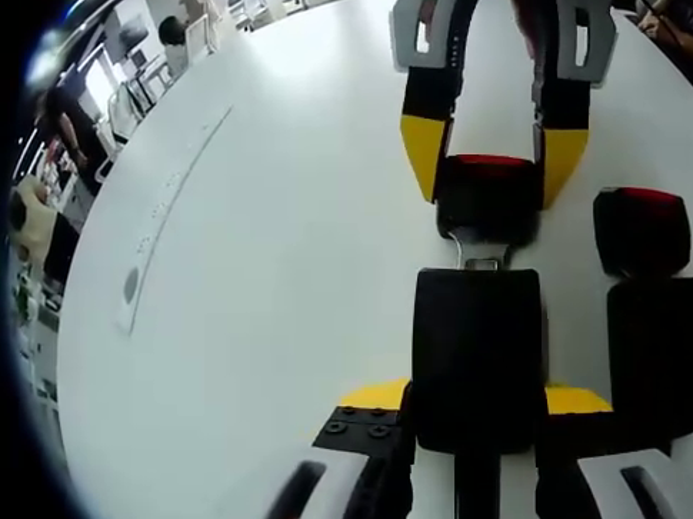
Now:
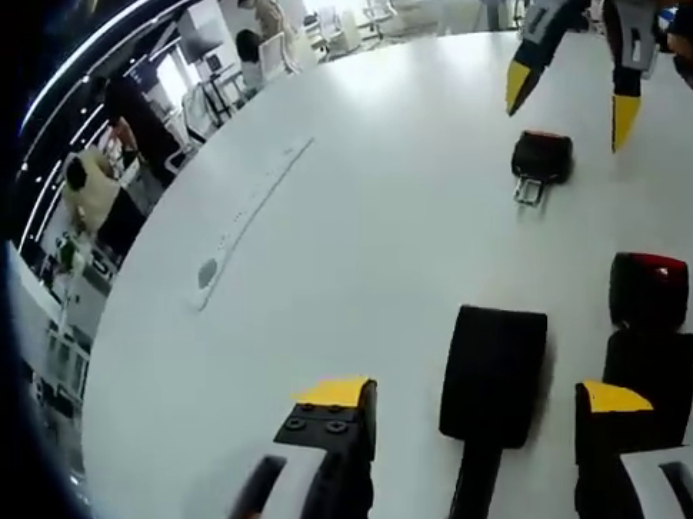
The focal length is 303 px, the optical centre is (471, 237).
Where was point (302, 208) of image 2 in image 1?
[219, 186]
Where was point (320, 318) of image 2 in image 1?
[248, 315]
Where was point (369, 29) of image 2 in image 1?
[294, 2]
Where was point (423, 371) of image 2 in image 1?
[380, 365]
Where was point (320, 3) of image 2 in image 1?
out of view
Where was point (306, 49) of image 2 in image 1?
[230, 30]
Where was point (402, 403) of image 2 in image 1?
hidden
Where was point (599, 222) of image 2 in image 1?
hidden
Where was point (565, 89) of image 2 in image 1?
[506, 30]
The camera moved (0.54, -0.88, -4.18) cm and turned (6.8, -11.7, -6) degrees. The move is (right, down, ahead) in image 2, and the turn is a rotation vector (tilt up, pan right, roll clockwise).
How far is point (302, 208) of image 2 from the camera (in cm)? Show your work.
Match in image 1: (219, 186)
Lens distortion: too large to triangulate
Estimated depth: about 28.0 cm
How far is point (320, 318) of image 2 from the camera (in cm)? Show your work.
Match in image 1: (248, 315)
Lens distortion: too large to triangulate
Estimated depth: about 19.8 cm
